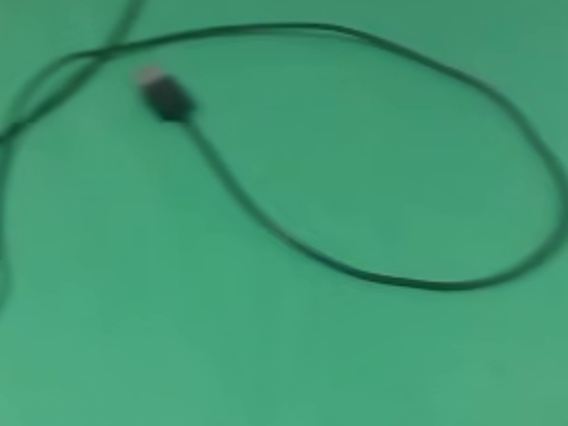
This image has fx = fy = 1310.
(1) Depth reading at the spot at (282, 59) (centimeters)? Tell me briefly.
Solution: 59.1 centimetres, roughly.
(2) From the camera's point of view, is the spot at (289, 158) more than 20 centimetres away? (yes/no)
Solution: Yes.
(3) Which of these is closer to the viewer: the spot at (297, 231) or the spot at (46, 16)? Tell me briefly.
Solution: The nearer one is the spot at (297, 231).
(4) Which has the lower depth value, the spot at (510, 132) or the spot at (31, 310)? Tell me briefly.
Solution: That's the spot at (31, 310).
